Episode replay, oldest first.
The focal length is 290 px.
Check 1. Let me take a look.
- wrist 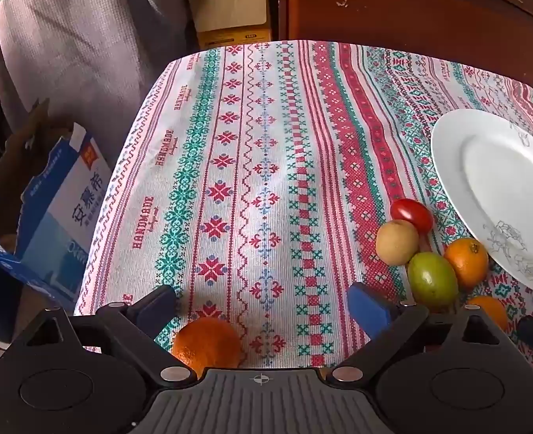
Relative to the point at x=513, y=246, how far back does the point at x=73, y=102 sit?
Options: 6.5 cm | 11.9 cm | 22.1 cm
22.1 cm
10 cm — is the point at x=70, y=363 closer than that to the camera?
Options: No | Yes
Yes
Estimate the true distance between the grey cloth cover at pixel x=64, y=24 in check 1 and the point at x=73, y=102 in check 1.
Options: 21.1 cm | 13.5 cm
13.5 cm
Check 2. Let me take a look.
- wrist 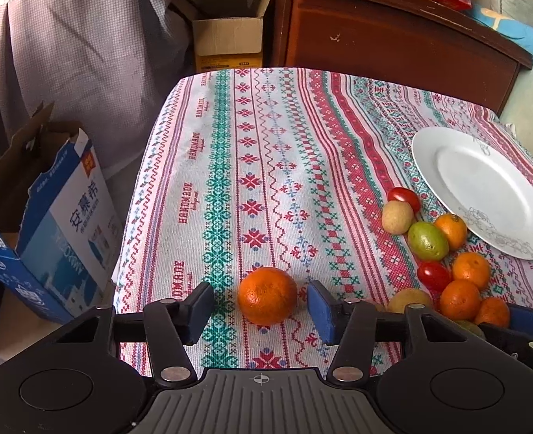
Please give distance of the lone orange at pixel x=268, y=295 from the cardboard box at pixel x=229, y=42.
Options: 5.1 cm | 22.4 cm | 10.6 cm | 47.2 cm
47.2 cm
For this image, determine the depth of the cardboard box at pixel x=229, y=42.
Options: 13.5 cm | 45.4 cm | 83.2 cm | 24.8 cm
45.4 cm
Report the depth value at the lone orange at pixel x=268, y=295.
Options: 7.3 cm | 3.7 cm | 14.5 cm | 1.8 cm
14.5 cm
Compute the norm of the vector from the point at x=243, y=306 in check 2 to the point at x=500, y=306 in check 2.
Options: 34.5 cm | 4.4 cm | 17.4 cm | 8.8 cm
17.4 cm
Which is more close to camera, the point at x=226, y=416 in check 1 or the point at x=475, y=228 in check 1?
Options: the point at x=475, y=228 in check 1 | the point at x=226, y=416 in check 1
the point at x=226, y=416 in check 1
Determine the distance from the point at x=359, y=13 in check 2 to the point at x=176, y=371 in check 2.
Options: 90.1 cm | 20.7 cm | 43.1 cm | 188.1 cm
43.1 cm
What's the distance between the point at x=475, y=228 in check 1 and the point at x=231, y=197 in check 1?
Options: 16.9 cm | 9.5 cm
16.9 cm
